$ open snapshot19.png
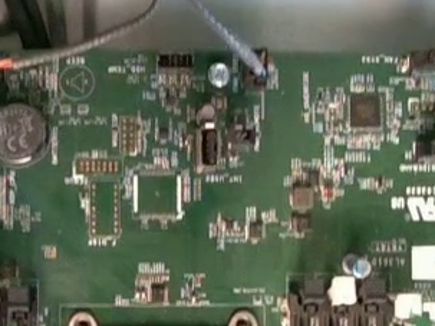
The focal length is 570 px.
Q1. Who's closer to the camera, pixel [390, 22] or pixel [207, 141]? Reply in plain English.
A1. Pixel [207, 141] is closest.

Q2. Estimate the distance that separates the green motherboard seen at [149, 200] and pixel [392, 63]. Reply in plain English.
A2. Estimated: 3.9 inches.

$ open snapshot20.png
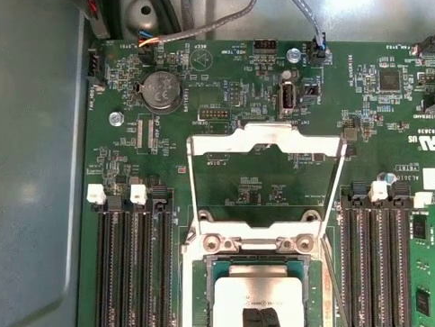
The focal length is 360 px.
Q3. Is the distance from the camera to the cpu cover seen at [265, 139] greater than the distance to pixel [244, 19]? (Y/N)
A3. N

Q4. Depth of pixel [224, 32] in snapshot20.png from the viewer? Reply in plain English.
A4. Around 8.2 inches.

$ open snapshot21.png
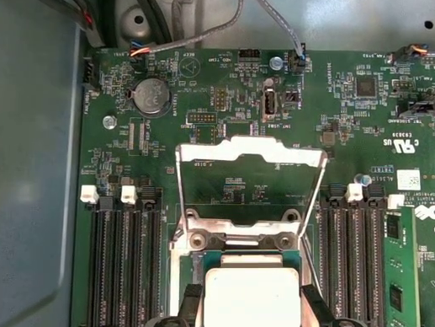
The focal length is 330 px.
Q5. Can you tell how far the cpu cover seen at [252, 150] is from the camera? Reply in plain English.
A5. Roughly 5.0 inches from the viewpoint.

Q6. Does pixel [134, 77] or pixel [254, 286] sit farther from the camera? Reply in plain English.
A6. Pixel [134, 77] is further.

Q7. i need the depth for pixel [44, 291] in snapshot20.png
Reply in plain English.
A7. It's 6.1 inches away.

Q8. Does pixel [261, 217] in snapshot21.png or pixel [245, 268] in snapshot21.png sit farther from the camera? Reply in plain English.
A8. I think pixel [261, 217] in snapshot21.png.

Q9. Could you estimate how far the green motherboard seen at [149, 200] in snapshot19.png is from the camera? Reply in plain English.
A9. Looks like 7.7 inches.

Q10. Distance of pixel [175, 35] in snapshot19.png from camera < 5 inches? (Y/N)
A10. N

